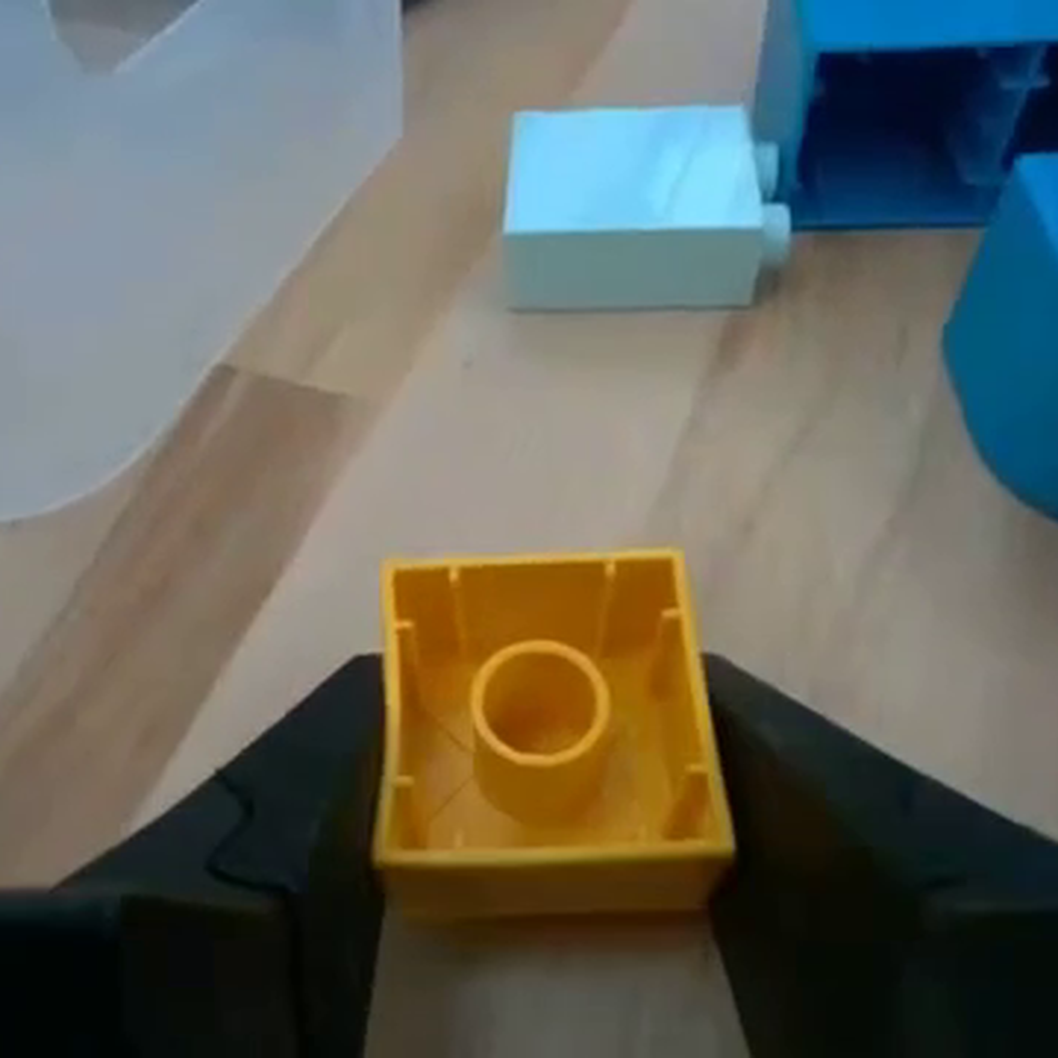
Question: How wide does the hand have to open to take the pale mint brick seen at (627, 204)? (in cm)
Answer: 3.9 cm, roughly.

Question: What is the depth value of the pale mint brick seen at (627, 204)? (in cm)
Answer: Close to 14.5 cm.

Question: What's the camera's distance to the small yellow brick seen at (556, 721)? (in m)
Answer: Around 0.101 m.

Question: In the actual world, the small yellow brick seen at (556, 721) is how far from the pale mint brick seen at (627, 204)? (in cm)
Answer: Estimated: 8.4 cm.

